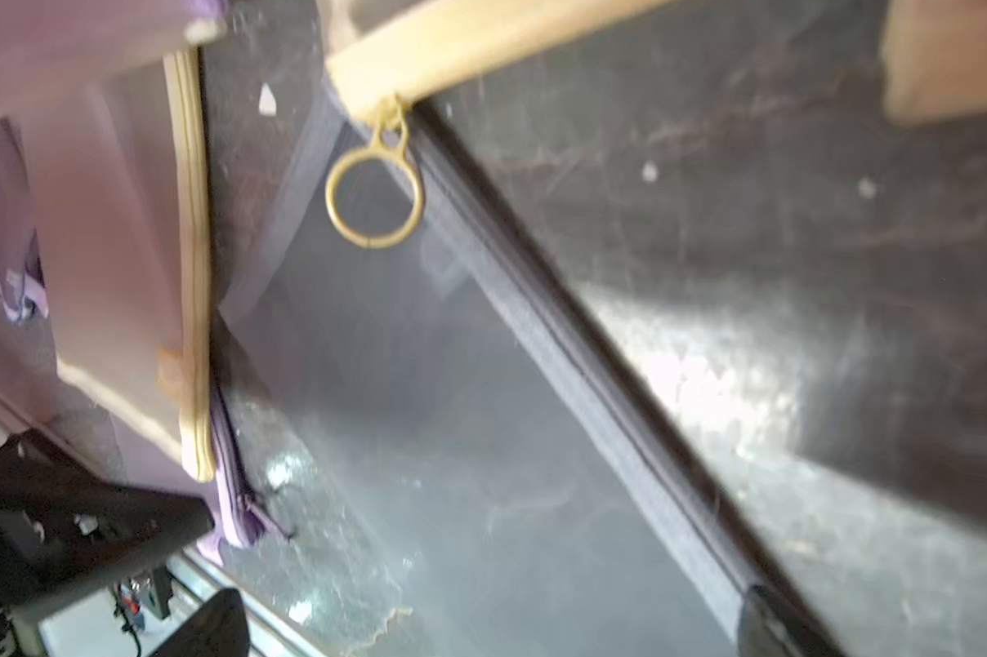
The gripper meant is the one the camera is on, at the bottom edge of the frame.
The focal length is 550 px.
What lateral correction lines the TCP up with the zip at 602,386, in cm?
right by 2.8

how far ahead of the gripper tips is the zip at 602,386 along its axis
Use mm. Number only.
53

